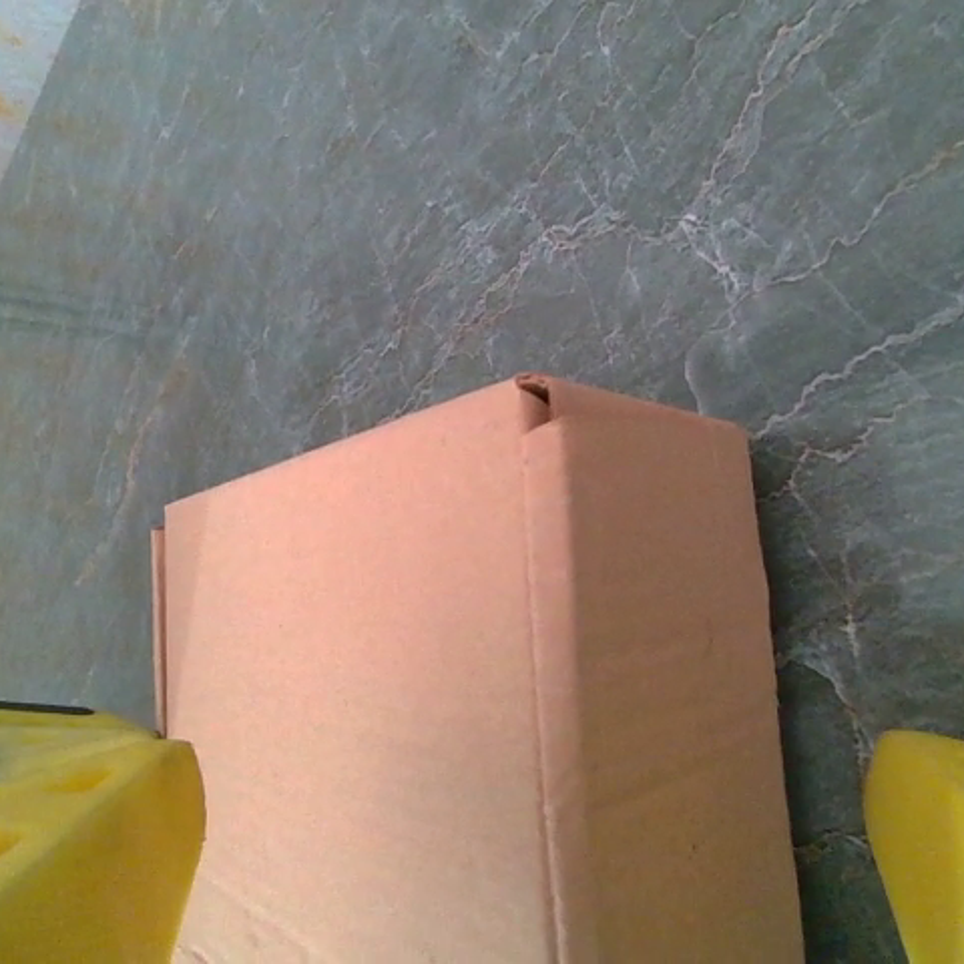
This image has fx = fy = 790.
(1) Looking at the gripper, is the box at (380,683) off to its left or its right?
A: left
B: right
Solution: A
(2) Give the along-axis distance from the fingertip plane to the box at (380,683).
Solution: 2.1 cm
